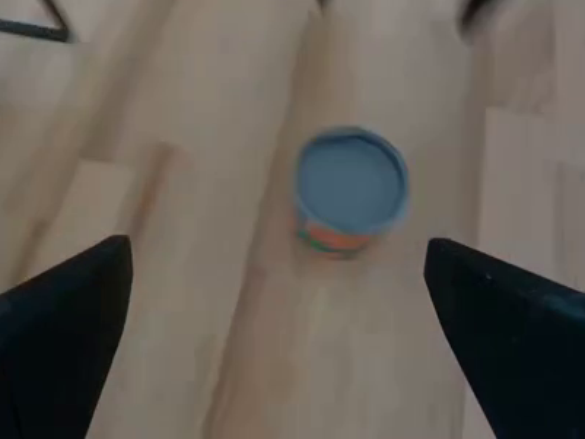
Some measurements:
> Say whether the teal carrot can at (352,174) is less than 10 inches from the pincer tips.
Yes
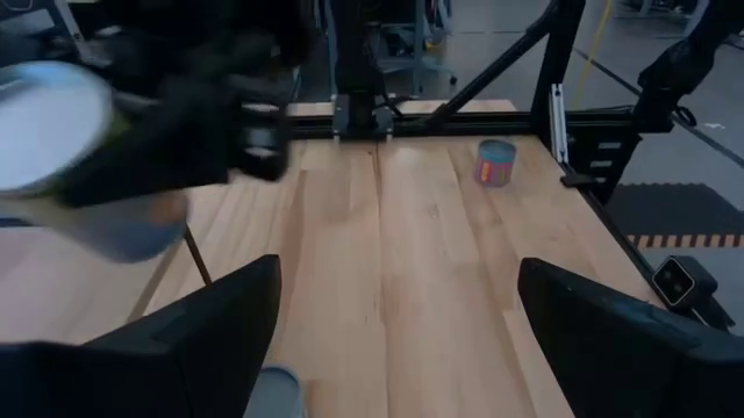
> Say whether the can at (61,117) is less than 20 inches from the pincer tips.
Yes
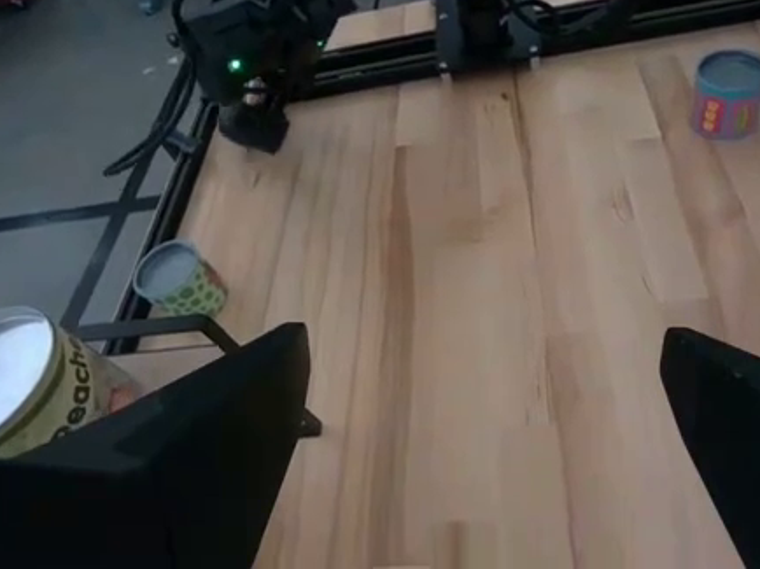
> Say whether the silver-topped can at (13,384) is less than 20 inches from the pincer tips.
Yes
